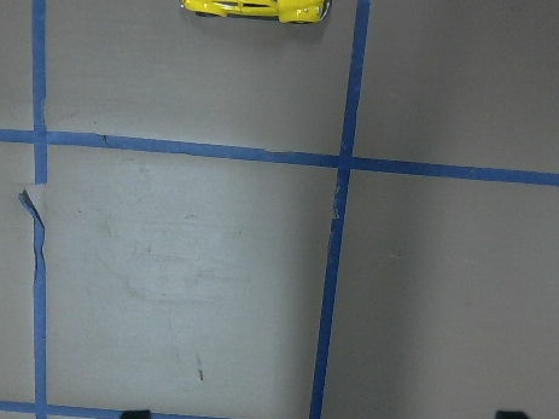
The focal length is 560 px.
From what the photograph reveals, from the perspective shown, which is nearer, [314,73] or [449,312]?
[314,73]

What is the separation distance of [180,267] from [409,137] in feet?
0.70

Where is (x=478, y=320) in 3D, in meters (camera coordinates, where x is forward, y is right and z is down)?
(0.478, 0.170, 0.095)

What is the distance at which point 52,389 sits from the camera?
486 mm

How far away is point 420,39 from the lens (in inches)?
17.00

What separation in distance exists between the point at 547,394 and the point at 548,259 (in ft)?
0.41

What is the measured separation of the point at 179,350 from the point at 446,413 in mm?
243

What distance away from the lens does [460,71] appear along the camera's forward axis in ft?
1.43

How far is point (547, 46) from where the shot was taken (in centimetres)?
43.4

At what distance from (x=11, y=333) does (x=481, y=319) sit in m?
0.40

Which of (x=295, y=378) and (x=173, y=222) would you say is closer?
(x=173, y=222)

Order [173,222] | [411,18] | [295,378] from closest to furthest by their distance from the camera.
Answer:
1. [411,18]
2. [173,222]
3. [295,378]

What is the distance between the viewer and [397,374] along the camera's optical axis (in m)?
0.49

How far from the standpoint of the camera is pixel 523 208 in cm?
45.9

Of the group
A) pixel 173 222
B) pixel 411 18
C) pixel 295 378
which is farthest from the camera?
pixel 295 378

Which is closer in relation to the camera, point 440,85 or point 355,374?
point 440,85

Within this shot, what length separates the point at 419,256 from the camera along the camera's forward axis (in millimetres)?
466

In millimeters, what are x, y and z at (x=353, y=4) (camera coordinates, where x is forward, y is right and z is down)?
(427, 55, -155)

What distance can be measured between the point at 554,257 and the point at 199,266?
296 millimetres

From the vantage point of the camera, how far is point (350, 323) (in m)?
0.48

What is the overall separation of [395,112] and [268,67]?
0.346ft

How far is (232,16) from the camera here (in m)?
0.42

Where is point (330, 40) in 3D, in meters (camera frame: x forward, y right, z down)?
(0.432, 0.039, -0.129)
